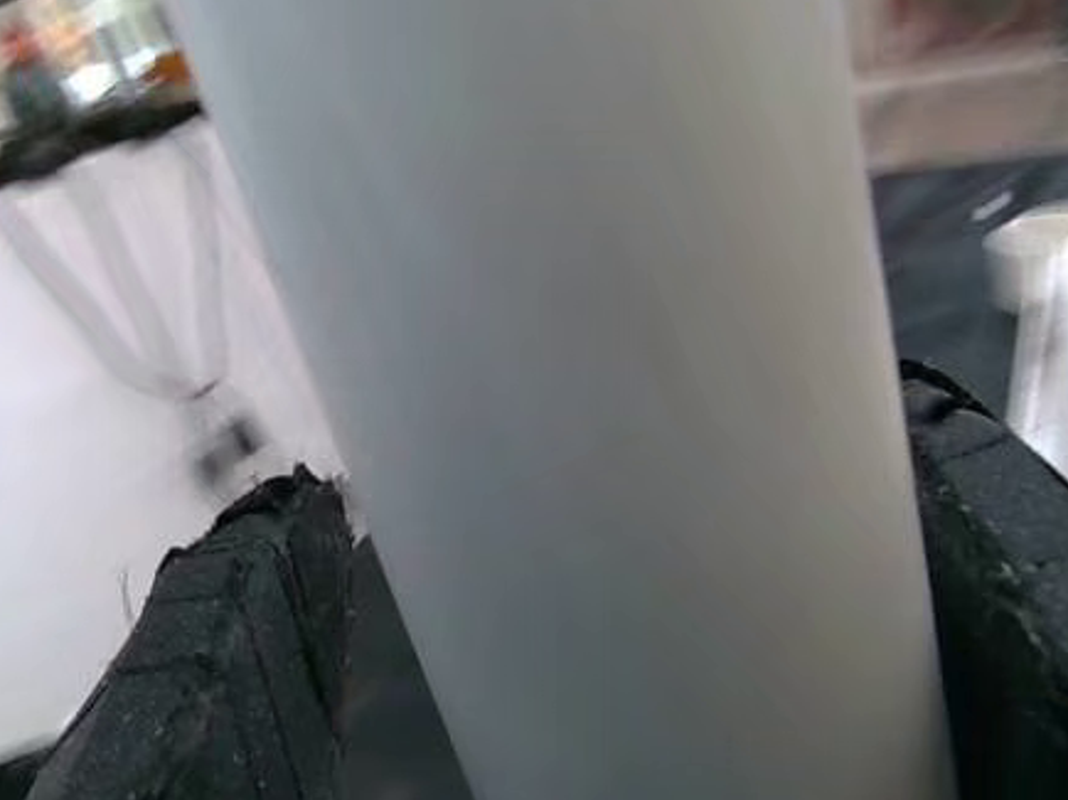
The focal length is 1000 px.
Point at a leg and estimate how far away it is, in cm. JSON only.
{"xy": [537, 279], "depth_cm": 5.4}
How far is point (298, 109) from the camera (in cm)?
5.6
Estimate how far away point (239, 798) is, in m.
0.07
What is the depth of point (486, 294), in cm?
5.5
